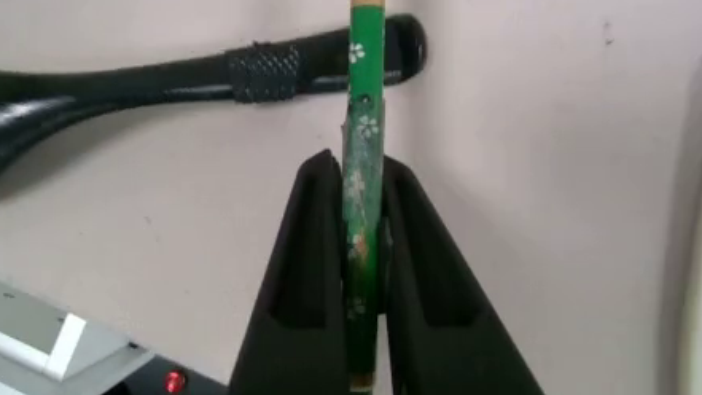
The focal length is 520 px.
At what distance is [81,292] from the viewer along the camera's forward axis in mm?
148

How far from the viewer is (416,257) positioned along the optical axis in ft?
0.324

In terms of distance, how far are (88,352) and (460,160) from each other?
0.431 m

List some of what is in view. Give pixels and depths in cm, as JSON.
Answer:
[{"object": "chopstick", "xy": [365, 137], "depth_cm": 10.7}, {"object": "black spoon", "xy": [67, 97], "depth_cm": 12.6}]

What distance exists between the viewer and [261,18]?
0.504 feet

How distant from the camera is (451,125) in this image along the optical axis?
152mm

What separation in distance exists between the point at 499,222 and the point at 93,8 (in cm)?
13.9

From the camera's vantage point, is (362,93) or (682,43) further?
(682,43)

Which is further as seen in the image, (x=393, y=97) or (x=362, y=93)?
(x=393, y=97)

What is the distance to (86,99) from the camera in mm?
127

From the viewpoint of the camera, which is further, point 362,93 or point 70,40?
point 70,40

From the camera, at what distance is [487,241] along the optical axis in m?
0.150

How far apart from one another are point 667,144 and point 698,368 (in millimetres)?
62

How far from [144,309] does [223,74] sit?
2.85 inches

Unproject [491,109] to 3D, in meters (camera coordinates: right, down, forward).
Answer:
(0.041, -0.026, 0.153)

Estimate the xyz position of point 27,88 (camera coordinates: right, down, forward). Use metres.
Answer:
(-0.082, -0.028, 0.125)

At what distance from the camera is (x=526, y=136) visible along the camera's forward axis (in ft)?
0.501

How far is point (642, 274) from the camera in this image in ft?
0.491
